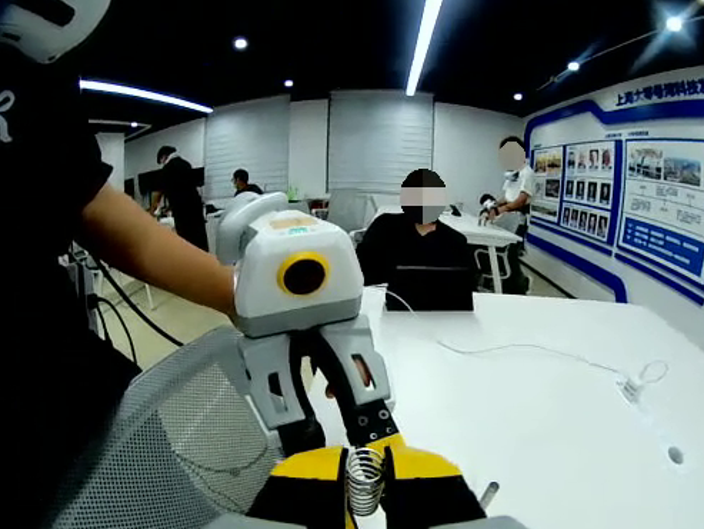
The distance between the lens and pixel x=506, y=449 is 0.30 m.
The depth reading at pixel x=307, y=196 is 4.84 m.
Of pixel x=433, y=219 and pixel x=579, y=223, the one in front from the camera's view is pixel x=433, y=219.
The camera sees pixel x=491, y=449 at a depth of 0.30 m.
